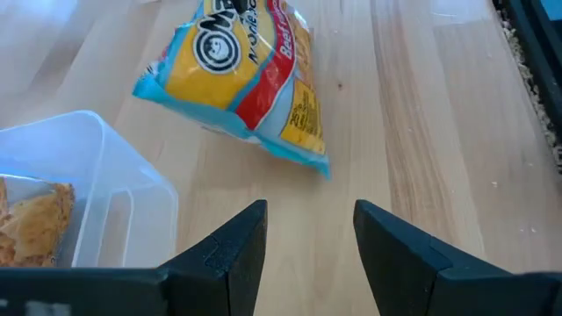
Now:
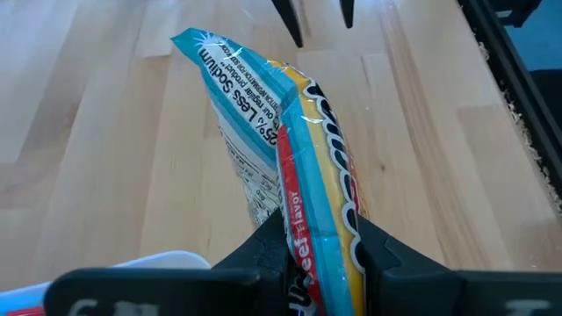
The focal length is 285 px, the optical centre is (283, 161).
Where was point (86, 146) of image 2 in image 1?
[76, 74]
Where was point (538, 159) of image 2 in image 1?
[529, 77]
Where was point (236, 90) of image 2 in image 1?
out of view
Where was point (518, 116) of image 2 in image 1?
[511, 32]
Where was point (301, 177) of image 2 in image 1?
moved
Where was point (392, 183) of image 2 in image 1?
[346, 99]
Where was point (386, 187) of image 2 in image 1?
[340, 103]
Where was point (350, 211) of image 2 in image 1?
on the gripper
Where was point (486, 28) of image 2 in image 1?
out of view
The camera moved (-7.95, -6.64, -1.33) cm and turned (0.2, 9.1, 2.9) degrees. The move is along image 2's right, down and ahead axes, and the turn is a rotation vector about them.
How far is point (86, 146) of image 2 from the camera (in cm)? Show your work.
Match in image 1: (76, 74)
Lens distortion: small
Corrected for the turn = (76, 74) rotated by (-0.2, -9.1, -2.9) degrees = (-8, 76)
Disparity in x = -8 - 86 = -94 px
Pixels from centre = -8 - 283 = -291 px
Depth = (focal length * move right - pixels from centre * move ahead) / disparity = (285 * (-7.95) - (-291) * (-1.33)) / (-94) = (-2265.75 - 387.03) / (-94) = -2652.78 / (-94) = 28.2 cm
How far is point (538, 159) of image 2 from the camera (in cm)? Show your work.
Match in image 1: (529, 77)
Lens distortion: small
Corrected for the turn = (529, 77) rotated by (-0.2, -9.1, -2.9) degrees = (455, 77)
Disparity in x = 455 - 538 = -83 px
Pixels from centre = 455 - 283 = 172 px
Depth = (focal length * move right - pixels from centre * move ahead) / disparity = (285 * (-7.95) - 172 * (-1.33)) / (-83) = (-2265.75 - (-228.76)) / (-83) = -2036.99 / (-83) = 24.5 cm
